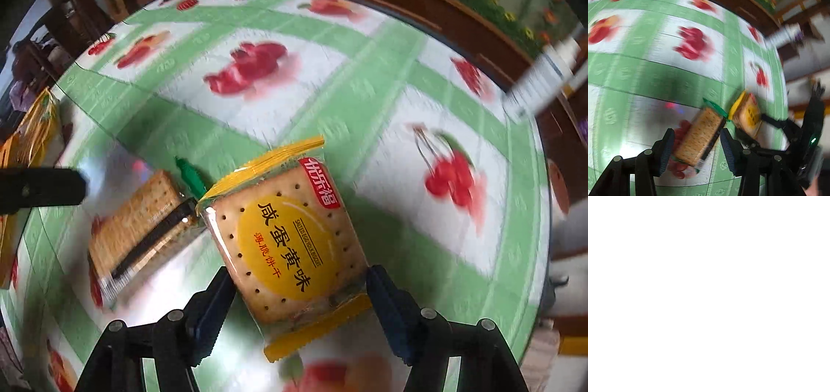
Q1. What is the depth value of the green cracker pack at x=700, y=137?
A1. 14.3 cm

Q2. what is distance of the desk at x=648, y=74 to the camera
A2. 13.8 cm

Q3. What's the depth to the spot at pixel x=626, y=129?
A3. 11.0 cm

Q4. Need to know how much deeper the spot at pixel x=766, y=58 is than the spot at pixel x=726, y=30.
A4. 6.9 cm

Q5. What's the camera depth reading for the spot at pixel x=780, y=64?
A5. 35.4 cm

